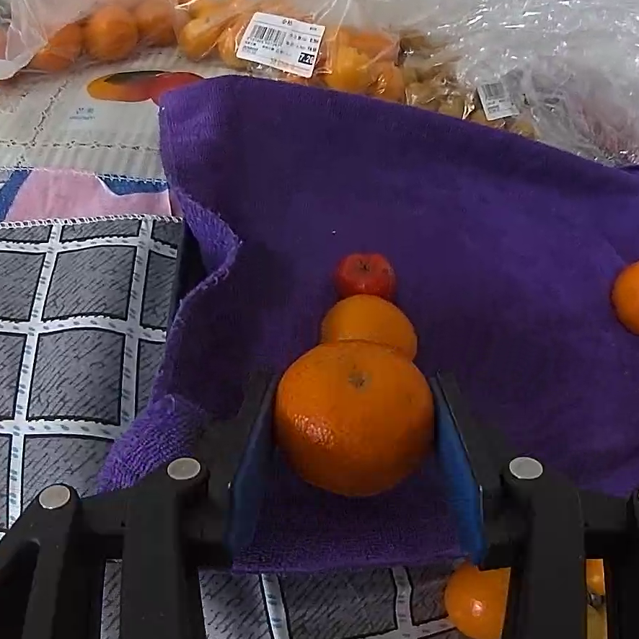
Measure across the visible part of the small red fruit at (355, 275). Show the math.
True size ~ 2.3 cm
Edges: (334, 274), (394, 277)
Size in pixels = sqrt((394 - 334)**2 + (277 - 274)**2) = 60 px
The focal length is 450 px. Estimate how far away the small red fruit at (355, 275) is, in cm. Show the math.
Distance from the camera = focal length * true size / size in pixels = 450 * 2.3 / 60 = 17.2 cm
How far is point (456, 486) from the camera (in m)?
0.082
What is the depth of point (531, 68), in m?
0.276
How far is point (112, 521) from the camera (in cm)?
6.3
